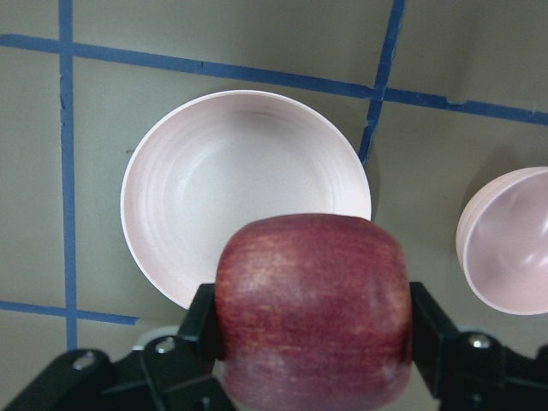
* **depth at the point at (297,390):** 12.3 centimeters
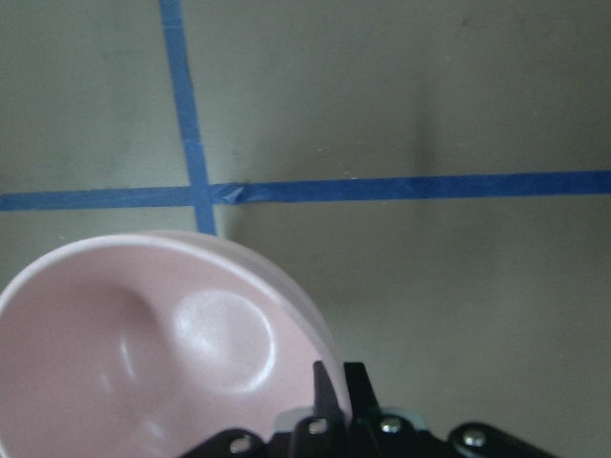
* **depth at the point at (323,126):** 19.2 centimeters
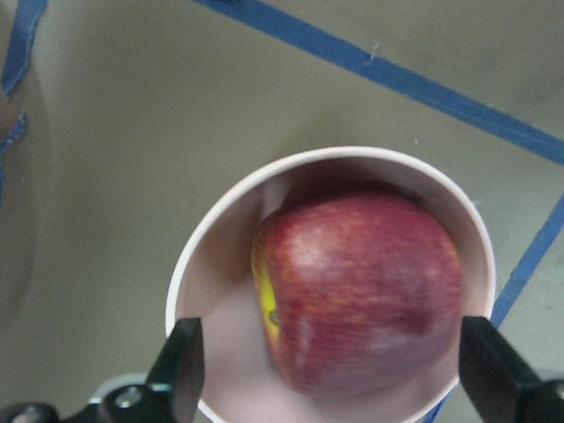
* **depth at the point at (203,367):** 14.6 centimeters
